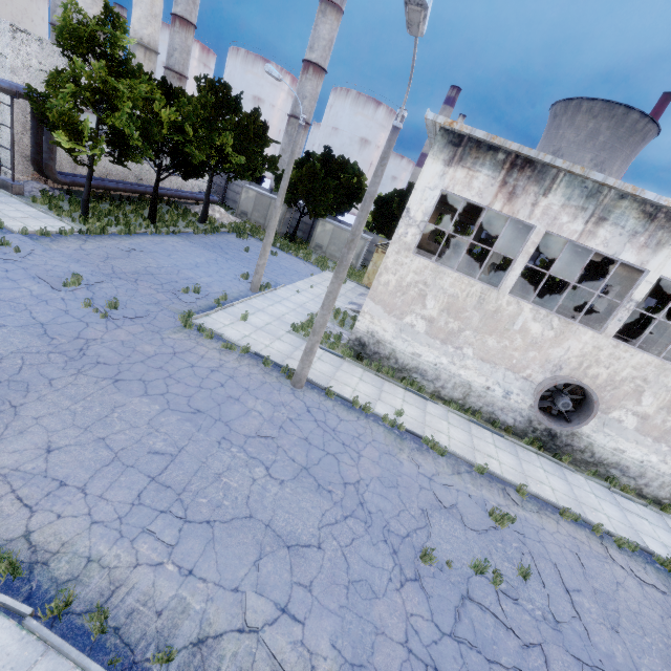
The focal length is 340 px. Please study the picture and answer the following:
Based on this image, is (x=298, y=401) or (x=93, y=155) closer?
(x=298, y=401)

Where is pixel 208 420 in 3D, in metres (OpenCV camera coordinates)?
(-3.45, 2.32, 9.09)

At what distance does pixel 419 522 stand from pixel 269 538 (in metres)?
4.00

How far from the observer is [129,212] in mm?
23234

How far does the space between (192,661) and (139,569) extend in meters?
1.62

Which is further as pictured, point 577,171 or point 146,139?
point 146,139

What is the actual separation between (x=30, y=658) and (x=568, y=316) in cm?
3263

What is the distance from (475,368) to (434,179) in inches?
311

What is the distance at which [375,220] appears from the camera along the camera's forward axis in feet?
118

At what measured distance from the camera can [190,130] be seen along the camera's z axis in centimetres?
1950

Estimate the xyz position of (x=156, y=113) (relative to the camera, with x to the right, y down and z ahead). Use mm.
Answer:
(-9724, -12062, 18250)

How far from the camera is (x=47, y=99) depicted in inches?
643

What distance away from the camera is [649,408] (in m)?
13.1

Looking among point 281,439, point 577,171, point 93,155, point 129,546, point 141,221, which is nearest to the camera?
point 129,546

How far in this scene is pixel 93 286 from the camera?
1306 centimetres

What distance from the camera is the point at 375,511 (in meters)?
8.47

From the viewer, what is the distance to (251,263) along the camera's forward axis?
23328 millimetres

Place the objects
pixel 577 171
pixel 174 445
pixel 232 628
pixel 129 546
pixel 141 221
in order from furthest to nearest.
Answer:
pixel 141 221 > pixel 577 171 > pixel 174 445 > pixel 129 546 > pixel 232 628

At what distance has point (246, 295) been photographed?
59.0 feet

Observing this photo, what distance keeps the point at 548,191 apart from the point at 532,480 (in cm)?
1044

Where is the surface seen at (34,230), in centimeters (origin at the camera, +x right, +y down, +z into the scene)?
(-1397, -489, 1555)

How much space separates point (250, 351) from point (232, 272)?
9.16 metres

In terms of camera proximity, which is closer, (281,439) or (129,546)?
(129,546)
